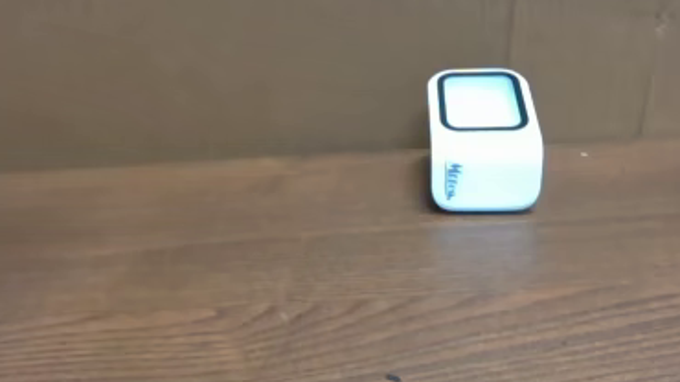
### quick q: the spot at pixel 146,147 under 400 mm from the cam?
No.

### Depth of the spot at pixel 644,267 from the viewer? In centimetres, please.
Roughly 41.2 cm.

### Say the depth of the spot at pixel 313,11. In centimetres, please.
Approximately 58.2 cm.

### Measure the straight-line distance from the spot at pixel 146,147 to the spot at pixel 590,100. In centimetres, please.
About 47.2 cm.

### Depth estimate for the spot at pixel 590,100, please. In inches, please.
About 23.9 in.

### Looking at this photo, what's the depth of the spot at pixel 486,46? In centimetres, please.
58.7 cm from the camera.

